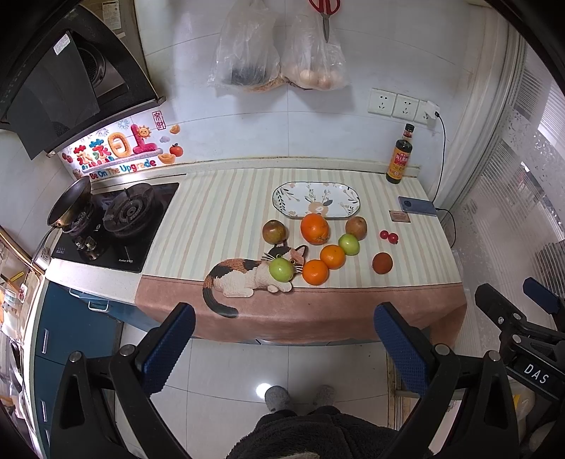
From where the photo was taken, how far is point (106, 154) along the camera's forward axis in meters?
0.695

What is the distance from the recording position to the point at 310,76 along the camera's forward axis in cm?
42.4

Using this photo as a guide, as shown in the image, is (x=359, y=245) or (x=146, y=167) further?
(x=146, y=167)

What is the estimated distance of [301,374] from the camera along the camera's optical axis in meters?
1.036

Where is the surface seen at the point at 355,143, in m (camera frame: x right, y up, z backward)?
(0.260, 0.349, -0.700)

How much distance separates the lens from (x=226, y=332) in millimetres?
569

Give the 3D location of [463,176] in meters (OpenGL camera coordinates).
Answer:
(0.648, 0.232, -0.559)

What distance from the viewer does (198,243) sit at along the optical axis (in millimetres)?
610

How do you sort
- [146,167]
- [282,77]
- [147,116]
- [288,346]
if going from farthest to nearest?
[288,346] → [146,167] → [147,116] → [282,77]

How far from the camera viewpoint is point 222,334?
1.923 feet

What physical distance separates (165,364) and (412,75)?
2.683 ft

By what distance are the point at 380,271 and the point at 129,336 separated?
159.1 cm

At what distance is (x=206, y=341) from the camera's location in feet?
3.742

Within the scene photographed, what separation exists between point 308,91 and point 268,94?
0.411 ft

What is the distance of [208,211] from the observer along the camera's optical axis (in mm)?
683

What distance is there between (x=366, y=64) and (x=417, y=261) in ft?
1.998

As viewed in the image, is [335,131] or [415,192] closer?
[335,131]

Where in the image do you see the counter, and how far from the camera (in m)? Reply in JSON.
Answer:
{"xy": [219, 212], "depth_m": 0.680}
